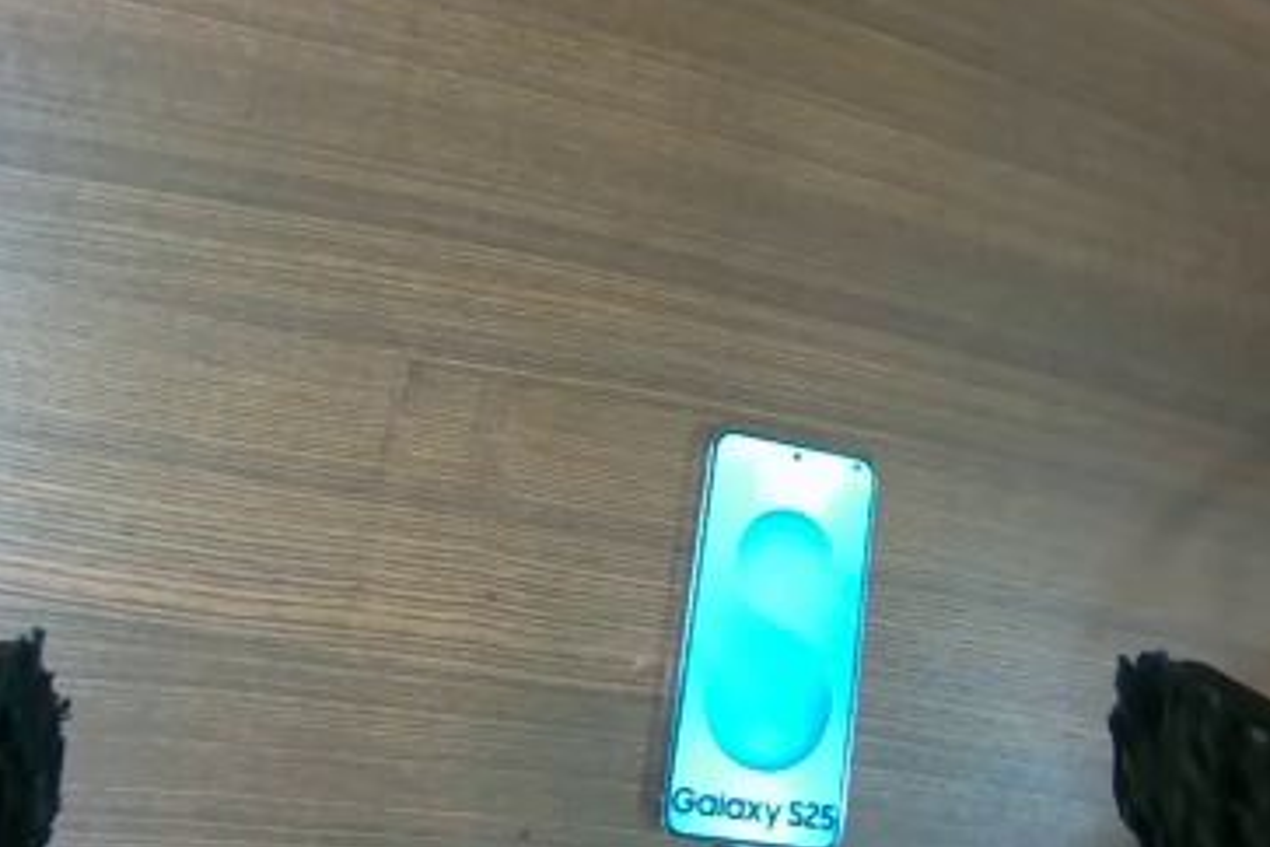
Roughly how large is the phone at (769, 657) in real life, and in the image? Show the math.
Actual size ≈ 14.5 cm
Endpoints: (751, 845), (791, 445)
Apparent size = √((791 − 751)² + (845 − 445)²) = 402 px
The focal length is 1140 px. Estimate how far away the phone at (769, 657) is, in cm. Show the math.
Depth = focal length × actual size ÷ apparent size = 1140 × 14.5 ÷ 402 = 41.1 cm
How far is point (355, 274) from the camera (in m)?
0.409
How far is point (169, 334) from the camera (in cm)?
38.5
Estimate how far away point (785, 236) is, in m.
0.467
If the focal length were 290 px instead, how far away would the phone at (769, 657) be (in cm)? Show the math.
Depth = focal length × actual size ÷ apparent size = 290 × 14.5 ÷ 402 = 10.5 cm
